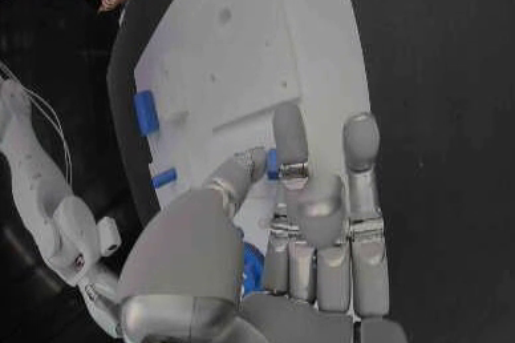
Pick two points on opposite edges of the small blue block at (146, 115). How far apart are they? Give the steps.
True size ≈ 6.1 cm
Opposite edges: (142, 92), (150, 133)
Size in pixels = sqrt((150 - 142)^2 + (133 - 92)^2) = 42 px
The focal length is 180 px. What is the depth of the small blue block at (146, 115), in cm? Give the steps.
Distance = focal length * true size / size in pixels = 180 * 6.1 / 42 = 26.1 cm
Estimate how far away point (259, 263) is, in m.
0.233
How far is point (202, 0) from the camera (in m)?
0.155
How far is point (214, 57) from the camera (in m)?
0.173
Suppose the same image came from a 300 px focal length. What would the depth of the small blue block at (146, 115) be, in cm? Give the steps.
Distance = focal length * true size / size in pixels = 300 * 6.1 / 42 = 43.6 cm
